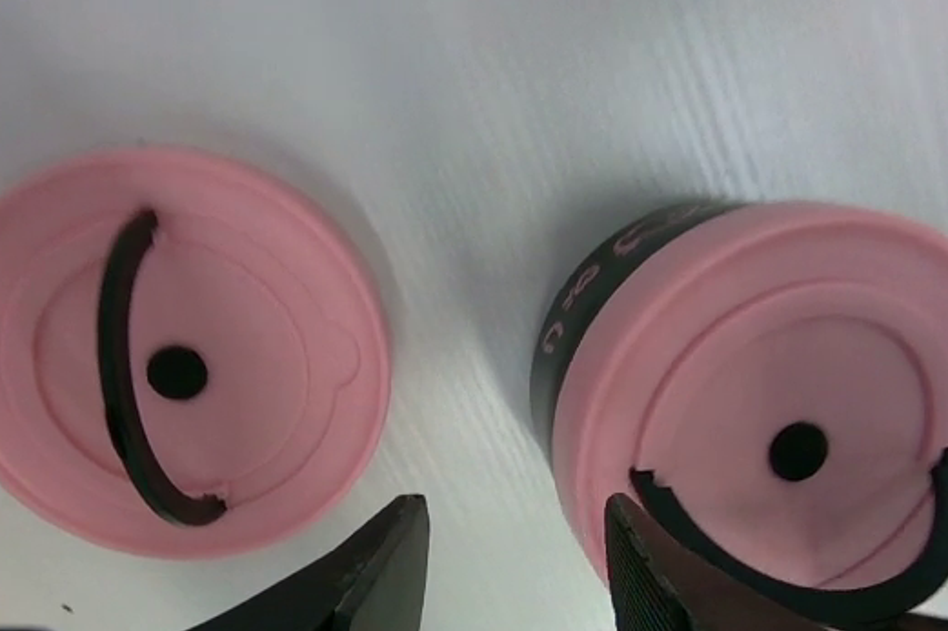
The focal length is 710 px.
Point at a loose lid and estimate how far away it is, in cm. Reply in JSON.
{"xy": [261, 375], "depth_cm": 20.8}
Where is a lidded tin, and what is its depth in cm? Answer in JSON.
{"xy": [770, 348], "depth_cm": 16.8}
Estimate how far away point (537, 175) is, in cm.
21.6
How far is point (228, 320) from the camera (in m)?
0.201
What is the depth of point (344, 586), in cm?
9.6
